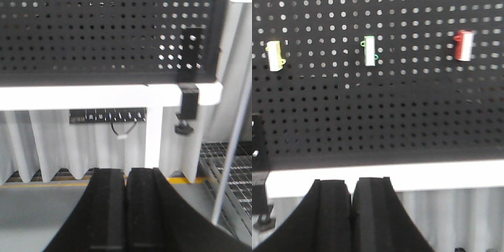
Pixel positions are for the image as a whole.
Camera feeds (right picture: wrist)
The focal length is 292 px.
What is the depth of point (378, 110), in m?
0.433
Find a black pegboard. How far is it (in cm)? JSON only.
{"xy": [406, 113], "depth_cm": 43.6}
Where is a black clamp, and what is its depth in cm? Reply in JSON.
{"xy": [257, 195], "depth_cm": 42.5}
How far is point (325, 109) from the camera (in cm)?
43.3
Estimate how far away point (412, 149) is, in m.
0.452
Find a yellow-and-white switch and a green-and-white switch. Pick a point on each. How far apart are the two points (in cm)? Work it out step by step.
Yellow-and-white switch: pixel (275, 56), depth ≈ 39.0 cm
Green-and-white switch: pixel (371, 51), depth ≈ 39.8 cm
Gap in the image plane ≈ 12.8 cm
Depth gap = 39.8 − 39.0 = 0.8 cm
Distance = √(gap in the image plane² + depth gap²) = √(12.8² + 0.8²) = 12.8 cm
